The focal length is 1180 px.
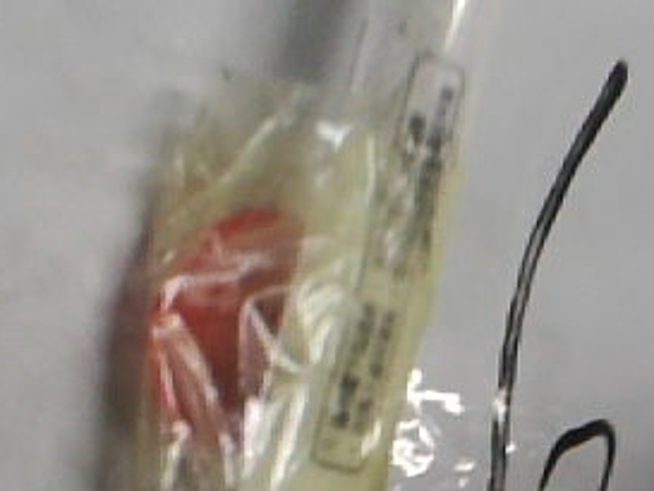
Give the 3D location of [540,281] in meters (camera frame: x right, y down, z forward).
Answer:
(0.034, 0.006, 0.186)

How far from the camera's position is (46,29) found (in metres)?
0.14

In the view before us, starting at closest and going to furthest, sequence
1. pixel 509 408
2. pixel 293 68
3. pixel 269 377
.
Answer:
pixel 269 377 → pixel 293 68 → pixel 509 408

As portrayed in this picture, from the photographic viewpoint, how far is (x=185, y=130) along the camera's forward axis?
0.492 ft

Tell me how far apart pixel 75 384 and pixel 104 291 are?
0.039 feet

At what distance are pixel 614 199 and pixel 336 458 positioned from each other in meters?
0.09

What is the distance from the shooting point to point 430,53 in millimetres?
137

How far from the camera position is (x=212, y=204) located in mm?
141

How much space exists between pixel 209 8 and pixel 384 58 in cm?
2.5

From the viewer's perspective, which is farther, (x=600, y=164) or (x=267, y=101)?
(x=600, y=164)

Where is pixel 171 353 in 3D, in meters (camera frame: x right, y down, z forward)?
(-0.018, 0.012, 0.135)

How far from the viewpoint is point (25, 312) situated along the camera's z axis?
0.458ft

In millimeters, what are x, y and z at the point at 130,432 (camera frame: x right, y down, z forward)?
(-25, 23, 148)

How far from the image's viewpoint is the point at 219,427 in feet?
0.43

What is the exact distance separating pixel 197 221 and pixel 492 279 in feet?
0.19

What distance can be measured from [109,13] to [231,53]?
1.7 centimetres

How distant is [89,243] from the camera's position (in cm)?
14.4

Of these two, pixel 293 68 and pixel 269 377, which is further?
pixel 293 68

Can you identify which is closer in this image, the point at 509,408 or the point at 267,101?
the point at 267,101

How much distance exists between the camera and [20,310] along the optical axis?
13.9 centimetres

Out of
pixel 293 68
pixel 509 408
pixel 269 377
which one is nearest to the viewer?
pixel 269 377

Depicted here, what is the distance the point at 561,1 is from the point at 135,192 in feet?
0.25

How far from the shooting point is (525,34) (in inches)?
7.11
